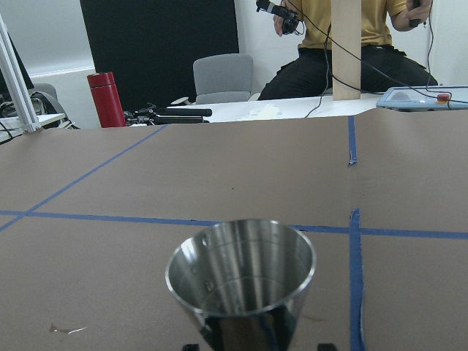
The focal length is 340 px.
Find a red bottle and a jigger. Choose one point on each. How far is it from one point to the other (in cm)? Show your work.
Red bottle: pixel (103, 85), depth: about 85.4 cm
Jigger: pixel (239, 277), depth: about 13.1 cm
Difference across the image: about 42.6 cm
Depth difference = 85.4 - 13.1 = 72.3 cm
Distance = sqrt(difference across the image^2 + depth difference^2) = sqrt(42.6^2 + 72.3^2) = 83.9 cm
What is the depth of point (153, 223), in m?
0.376
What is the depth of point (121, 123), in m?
0.908
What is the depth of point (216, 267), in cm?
12.9
